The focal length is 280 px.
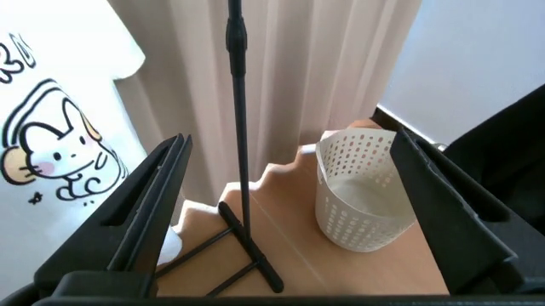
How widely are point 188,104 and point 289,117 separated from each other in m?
0.45

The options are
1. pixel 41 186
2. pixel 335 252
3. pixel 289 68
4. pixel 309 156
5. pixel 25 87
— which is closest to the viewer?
pixel 25 87

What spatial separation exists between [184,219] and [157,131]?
45.7cm

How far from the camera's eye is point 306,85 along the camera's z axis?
0.97 meters

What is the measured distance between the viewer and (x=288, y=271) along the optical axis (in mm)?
1004

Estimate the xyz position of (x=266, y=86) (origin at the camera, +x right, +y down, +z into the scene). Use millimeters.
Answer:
(-12, -213, 882)

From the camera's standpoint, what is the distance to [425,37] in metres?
1.15

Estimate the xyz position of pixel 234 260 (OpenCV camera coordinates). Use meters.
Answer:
(-0.133, 0.395, 1.023)

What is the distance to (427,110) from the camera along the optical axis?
128.6 cm

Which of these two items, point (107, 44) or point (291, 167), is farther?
point (291, 167)

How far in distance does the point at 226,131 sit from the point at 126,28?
1.653 ft

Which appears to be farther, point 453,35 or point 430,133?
point 430,133

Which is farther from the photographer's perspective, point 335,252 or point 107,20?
point 335,252

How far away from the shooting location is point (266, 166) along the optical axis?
125.8 cm

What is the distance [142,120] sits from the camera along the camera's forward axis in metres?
0.73

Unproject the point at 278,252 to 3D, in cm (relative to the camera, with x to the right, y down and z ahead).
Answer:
(2.7, 37.3, 105.2)

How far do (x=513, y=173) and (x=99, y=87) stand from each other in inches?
29.35

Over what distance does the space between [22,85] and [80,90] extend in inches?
6.34

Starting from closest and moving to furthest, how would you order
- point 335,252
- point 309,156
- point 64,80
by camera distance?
point 64,80, point 335,252, point 309,156

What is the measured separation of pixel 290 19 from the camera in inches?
30.66

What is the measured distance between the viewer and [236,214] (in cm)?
115.1

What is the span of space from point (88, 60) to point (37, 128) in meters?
0.19

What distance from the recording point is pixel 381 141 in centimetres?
106.3
